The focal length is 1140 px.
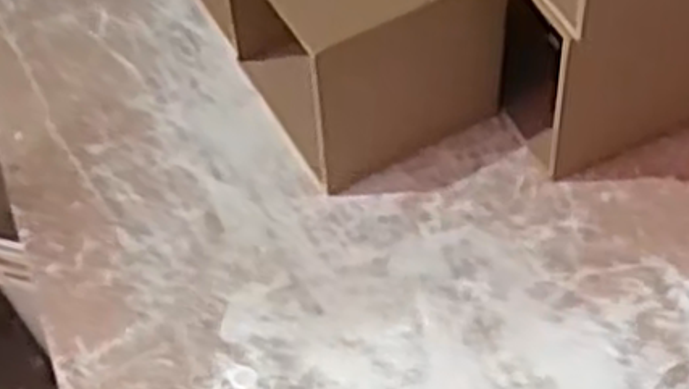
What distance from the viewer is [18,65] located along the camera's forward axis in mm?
670

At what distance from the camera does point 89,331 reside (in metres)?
0.562

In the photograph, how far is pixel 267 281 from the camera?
0.574 meters

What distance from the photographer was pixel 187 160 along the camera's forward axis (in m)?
0.621

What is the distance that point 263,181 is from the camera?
0.610 meters

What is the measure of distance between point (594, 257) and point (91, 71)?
0.307 meters

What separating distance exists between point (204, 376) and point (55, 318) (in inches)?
3.26

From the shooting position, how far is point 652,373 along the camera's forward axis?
53.1 centimetres

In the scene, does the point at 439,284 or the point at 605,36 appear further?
the point at 439,284

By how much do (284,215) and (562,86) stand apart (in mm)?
160

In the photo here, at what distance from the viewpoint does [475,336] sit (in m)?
0.550

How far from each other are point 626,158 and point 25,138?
1.075ft

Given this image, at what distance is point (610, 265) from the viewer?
56.8cm

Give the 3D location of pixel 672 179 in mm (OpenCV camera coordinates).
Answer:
(172, -8, 594)

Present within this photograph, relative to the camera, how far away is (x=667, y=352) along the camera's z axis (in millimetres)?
538

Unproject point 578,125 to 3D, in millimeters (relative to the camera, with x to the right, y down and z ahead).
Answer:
(117, -35, 563)

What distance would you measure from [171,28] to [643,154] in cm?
28.5

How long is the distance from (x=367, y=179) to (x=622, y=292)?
0.473ft

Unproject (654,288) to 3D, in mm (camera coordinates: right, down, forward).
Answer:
(153, 46, 559)
